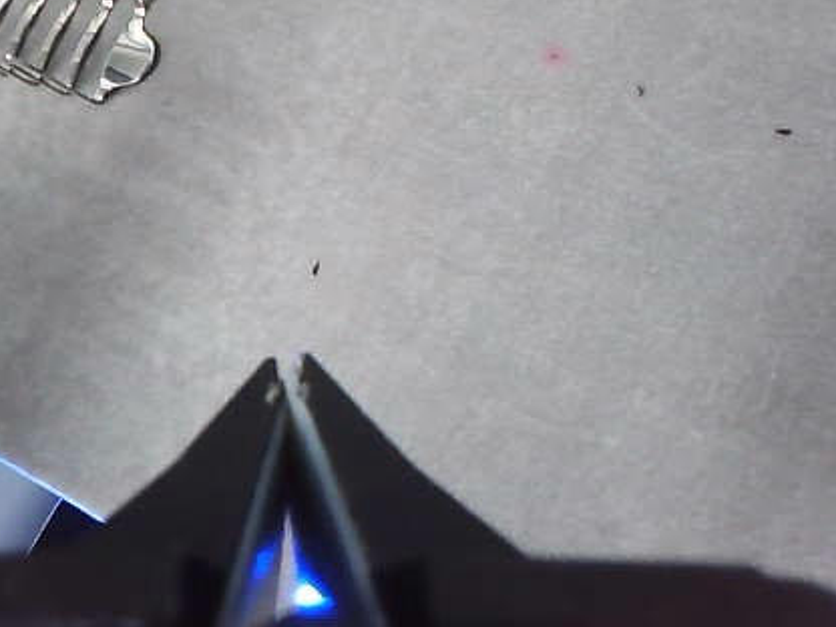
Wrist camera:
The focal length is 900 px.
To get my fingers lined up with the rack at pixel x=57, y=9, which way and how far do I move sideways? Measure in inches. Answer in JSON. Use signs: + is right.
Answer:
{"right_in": -4.6}
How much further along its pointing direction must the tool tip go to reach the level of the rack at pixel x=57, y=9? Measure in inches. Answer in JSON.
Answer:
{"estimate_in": 14.1}
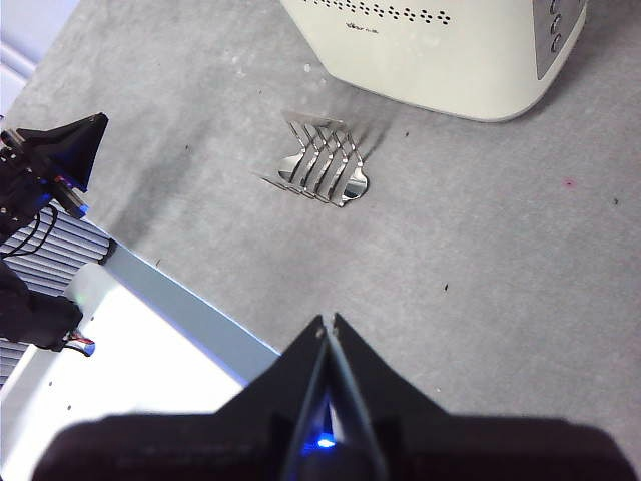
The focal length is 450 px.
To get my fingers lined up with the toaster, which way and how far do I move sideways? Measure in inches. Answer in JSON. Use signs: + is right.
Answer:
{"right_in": 3.5}
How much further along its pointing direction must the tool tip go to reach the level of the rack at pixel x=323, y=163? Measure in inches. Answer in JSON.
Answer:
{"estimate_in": 15.4}
